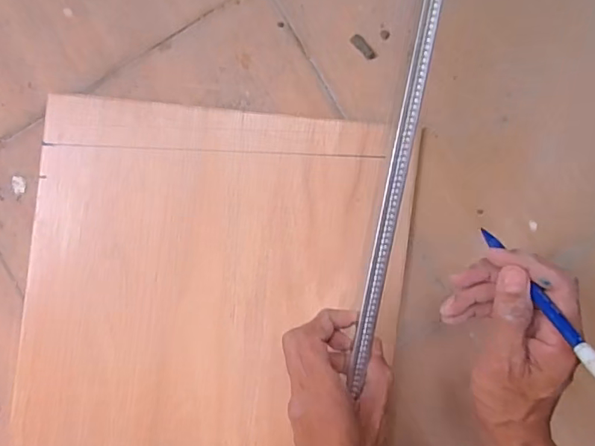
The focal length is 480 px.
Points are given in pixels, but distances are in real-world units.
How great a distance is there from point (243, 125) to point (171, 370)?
26.9 centimetres

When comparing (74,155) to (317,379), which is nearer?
(317,379)

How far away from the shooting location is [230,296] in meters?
0.500

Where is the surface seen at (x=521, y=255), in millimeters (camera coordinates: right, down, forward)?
(158, 23, 361)

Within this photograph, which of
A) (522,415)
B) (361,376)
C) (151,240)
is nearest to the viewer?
(522,415)

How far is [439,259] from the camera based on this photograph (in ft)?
1.647

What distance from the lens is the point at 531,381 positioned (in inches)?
13.85

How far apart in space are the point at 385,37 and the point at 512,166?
0.183 meters

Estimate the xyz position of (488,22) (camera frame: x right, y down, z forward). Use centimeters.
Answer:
(19.2, -20.3, 50.9)

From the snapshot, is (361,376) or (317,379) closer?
(317,379)

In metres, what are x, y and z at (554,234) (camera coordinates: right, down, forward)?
(0.253, 0.012, 0.506)

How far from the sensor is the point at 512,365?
357mm

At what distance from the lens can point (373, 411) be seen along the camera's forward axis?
1.263ft

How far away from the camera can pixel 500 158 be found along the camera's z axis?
507 mm

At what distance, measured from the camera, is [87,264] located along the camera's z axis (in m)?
0.499

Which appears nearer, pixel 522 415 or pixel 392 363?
pixel 522 415

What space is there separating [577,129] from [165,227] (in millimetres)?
424

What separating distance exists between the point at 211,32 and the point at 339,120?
0.167 meters

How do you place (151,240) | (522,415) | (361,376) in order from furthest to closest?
1. (151,240)
2. (361,376)
3. (522,415)

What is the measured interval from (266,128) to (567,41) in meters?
0.310

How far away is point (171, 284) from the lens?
1.645ft

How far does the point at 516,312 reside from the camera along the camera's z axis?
1.164ft

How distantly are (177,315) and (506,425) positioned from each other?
1.027 ft
